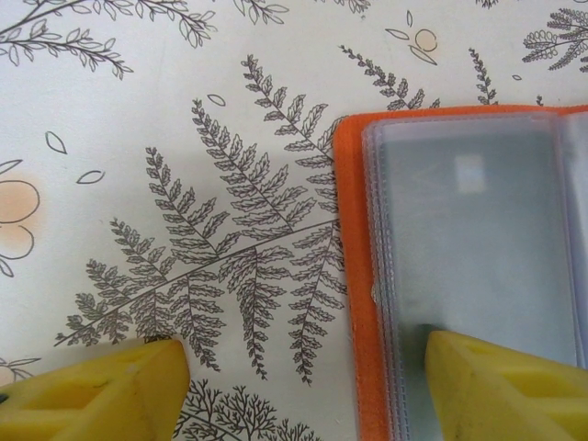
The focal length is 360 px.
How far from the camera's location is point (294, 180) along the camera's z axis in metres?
0.10

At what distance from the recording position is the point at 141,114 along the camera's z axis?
0.10 m

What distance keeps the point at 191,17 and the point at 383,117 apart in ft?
0.20

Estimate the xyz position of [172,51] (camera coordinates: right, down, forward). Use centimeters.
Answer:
(-3.4, -4.7, 9.8)

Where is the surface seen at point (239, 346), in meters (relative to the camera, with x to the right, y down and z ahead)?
(-0.016, 0.034, 0.097)

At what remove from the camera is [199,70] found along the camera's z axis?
0.10m

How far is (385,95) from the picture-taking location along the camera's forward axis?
0.11 meters

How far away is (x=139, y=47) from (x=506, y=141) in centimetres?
10.7

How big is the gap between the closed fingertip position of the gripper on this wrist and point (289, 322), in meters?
0.009

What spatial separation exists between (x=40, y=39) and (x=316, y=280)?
97 millimetres

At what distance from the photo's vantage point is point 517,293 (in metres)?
0.10

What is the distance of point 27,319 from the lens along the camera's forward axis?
0.290ft

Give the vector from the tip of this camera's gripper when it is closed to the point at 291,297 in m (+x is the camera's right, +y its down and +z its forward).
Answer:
(-0.003, -0.013, 0.006)

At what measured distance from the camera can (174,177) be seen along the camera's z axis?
0.10 m

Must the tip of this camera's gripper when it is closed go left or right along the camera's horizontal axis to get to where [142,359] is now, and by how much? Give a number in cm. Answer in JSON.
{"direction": "left", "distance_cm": 3.5}

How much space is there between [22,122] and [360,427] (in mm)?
122

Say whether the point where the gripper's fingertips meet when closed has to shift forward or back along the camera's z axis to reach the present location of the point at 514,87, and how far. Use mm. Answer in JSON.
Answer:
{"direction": "forward", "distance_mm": 23}

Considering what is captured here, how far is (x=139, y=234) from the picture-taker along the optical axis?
0.09m

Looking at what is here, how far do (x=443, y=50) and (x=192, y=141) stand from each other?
0.08 metres

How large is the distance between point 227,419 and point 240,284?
0.119ft

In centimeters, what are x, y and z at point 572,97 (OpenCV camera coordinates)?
(9.4, -4.2, 12.0)

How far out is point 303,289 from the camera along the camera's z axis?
0.10 metres
